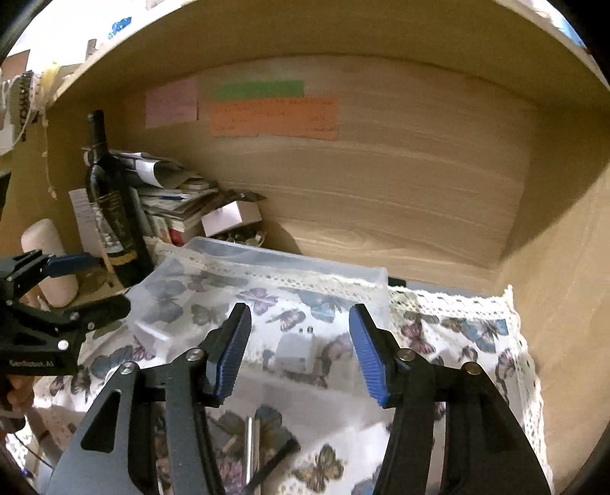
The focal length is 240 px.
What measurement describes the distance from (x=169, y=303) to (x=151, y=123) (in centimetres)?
33.8

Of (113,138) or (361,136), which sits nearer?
(361,136)

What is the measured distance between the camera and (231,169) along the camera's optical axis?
1.141 ft

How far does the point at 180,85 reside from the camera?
0.933 ft

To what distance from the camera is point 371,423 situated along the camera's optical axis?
0.16 metres

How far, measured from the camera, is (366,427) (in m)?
0.16

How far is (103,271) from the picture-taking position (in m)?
0.33

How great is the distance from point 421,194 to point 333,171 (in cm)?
12.7

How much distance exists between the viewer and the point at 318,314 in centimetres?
27.9

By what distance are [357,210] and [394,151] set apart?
0.10m

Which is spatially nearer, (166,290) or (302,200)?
(166,290)

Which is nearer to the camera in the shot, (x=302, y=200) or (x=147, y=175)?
(x=147, y=175)

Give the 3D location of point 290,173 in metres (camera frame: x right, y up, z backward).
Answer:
(-0.014, 0.116, -0.328)

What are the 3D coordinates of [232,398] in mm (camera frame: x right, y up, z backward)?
(-63, -134, -182)

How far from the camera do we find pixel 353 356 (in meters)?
0.23

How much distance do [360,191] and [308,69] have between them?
187 mm

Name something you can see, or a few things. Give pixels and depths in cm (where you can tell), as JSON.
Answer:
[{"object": "dark wine bottle", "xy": [111, 206], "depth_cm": 23.6}, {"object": "clear plastic bin", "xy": [290, 263]}, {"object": "metal rod", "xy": [250, 446], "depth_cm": 14.4}, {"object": "white plug adapter", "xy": [296, 348], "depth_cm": 23.6}]

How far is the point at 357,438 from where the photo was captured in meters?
0.15
